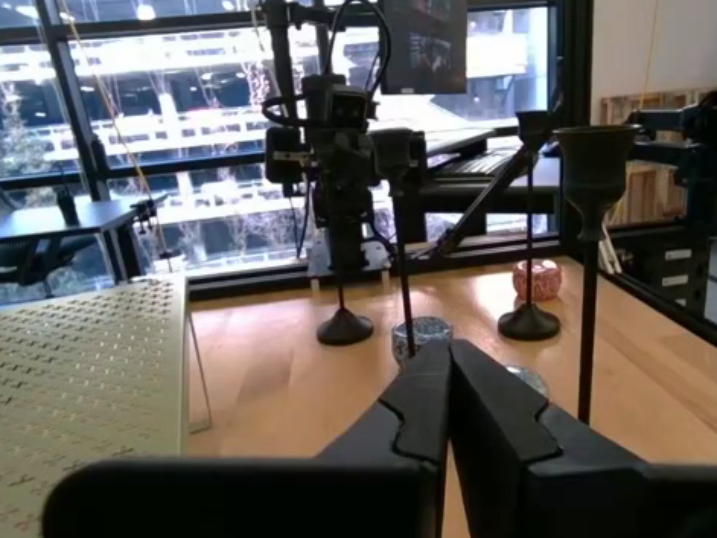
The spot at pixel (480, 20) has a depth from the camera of 3221 millimetres.
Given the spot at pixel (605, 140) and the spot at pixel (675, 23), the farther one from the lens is the spot at pixel (675, 23).
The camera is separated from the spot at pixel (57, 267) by 3006 millimetres.
